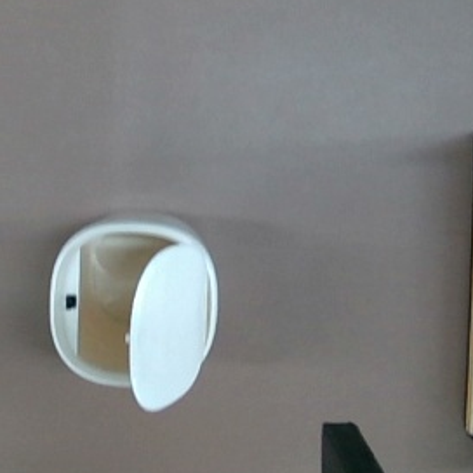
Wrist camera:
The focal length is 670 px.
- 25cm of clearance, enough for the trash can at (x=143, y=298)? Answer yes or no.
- yes
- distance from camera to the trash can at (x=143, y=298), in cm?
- It's 51.2cm away.
